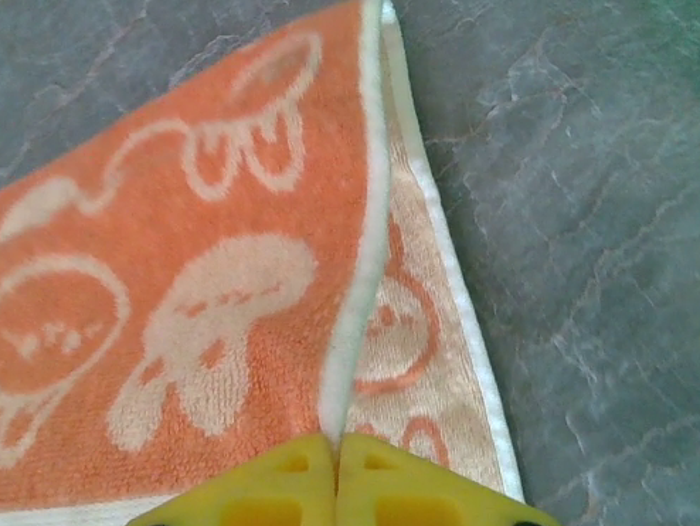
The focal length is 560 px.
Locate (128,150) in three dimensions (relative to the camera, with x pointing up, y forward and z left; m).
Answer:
(0.045, 0.219, 0.089)

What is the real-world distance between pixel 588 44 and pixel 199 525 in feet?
0.552

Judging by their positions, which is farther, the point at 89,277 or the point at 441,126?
the point at 89,277

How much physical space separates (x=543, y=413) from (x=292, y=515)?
0.422ft

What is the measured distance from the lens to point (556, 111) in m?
0.173

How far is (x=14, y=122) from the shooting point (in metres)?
0.274

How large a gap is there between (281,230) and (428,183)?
0.052 meters

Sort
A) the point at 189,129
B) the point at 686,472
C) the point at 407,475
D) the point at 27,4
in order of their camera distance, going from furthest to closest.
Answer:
the point at 27,4
the point at 189,129
the point at 686,472
the point at 407,475

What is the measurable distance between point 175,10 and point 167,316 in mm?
132

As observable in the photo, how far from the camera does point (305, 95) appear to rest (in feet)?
0.594

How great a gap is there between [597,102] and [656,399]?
0.090m

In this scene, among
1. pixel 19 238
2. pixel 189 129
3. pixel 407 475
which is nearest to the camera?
pixel 407 475

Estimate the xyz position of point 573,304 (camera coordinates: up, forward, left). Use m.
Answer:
(-0.013, 0.174, -0.069)

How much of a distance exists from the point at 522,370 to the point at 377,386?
0.162 feet

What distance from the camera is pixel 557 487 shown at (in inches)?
7.02

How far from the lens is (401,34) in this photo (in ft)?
0.627

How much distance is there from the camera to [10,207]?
24.9 cm

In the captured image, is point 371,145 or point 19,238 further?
point 19,238

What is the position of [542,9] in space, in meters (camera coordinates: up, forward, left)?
(0.080, 0.173, -0.060)

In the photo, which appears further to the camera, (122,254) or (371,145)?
(122,254)

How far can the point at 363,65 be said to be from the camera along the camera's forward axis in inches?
6.69

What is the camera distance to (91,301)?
0.211m

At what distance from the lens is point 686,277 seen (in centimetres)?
16.1
